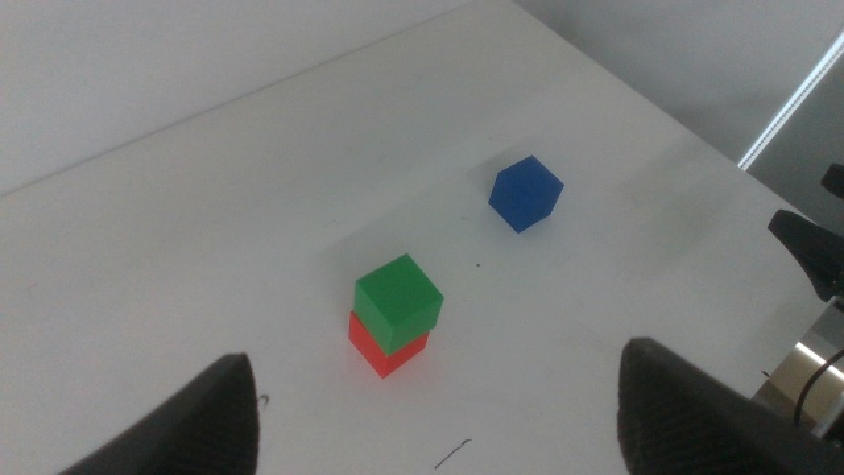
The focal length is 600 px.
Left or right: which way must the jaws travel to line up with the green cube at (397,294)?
Pretty sure it's left.
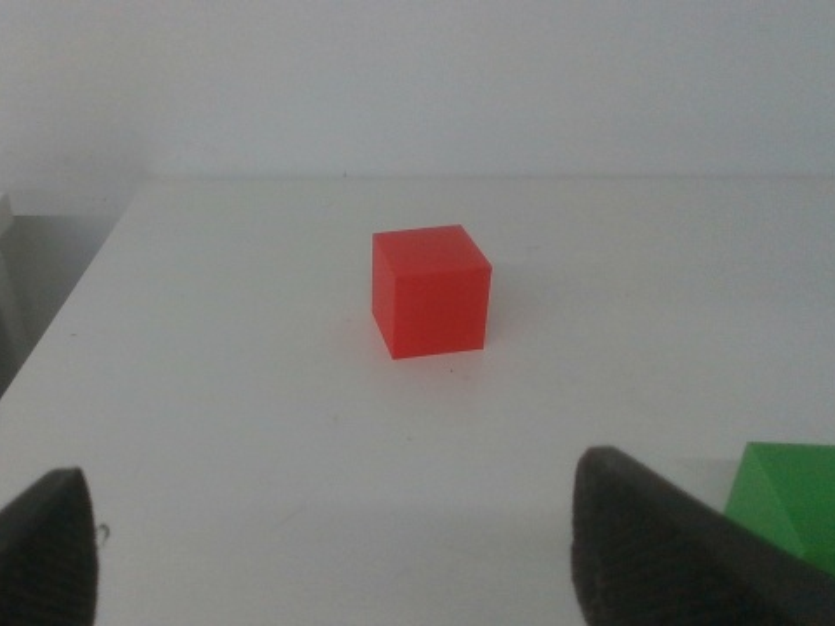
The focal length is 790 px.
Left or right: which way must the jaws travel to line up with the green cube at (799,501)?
Pretty sure it's right.
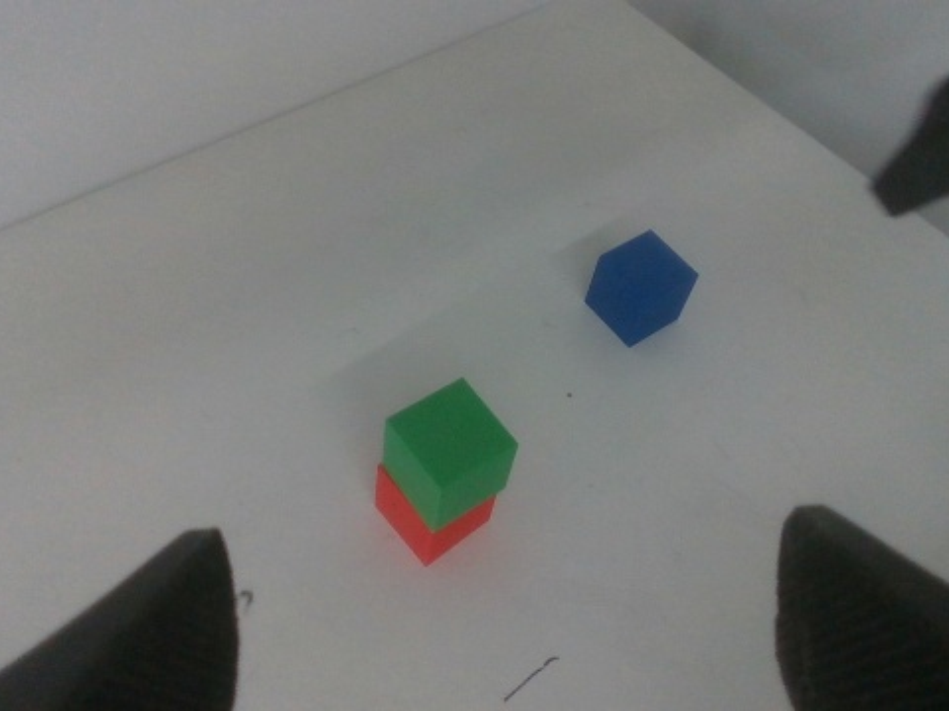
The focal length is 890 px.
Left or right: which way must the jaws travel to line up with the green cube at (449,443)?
Pretty sure it's left.
